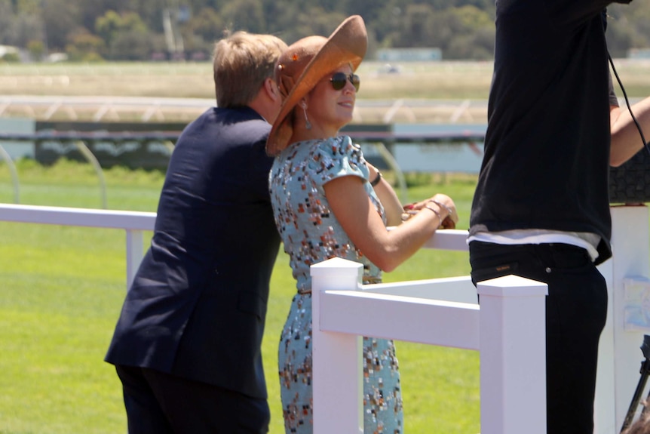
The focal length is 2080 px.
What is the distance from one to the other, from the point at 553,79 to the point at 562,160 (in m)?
0.16

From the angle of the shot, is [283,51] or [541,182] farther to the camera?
[283,51]

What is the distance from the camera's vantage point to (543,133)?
13.7 feet

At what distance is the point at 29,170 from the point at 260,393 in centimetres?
4799

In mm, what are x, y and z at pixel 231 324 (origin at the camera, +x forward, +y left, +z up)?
(5262, 236, -271)

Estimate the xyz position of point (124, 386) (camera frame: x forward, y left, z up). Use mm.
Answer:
(5469, 528, -446)

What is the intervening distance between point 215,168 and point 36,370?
26.9ft

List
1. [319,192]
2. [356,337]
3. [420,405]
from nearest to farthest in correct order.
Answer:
[356,337]
[319,192]
[420,405]

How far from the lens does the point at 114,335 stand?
532cm

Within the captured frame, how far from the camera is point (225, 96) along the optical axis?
5527 millimetres

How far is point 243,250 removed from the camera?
530cm

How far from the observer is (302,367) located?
4941 mm

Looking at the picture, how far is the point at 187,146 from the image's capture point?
5477 mm

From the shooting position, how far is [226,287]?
5.25m

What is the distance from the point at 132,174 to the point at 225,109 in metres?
43.8

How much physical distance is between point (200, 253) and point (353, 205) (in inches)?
24.2

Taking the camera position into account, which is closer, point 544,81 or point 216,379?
point 544,81

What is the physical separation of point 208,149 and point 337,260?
1.70 metres

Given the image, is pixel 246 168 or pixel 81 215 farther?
pixel 81 215

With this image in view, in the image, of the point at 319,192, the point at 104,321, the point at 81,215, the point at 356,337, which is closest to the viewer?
the point at 356,337

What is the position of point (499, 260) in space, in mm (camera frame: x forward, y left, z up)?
(4277, -359, -88)

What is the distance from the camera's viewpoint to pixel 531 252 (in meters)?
4.20

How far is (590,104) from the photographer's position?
4.23 meters
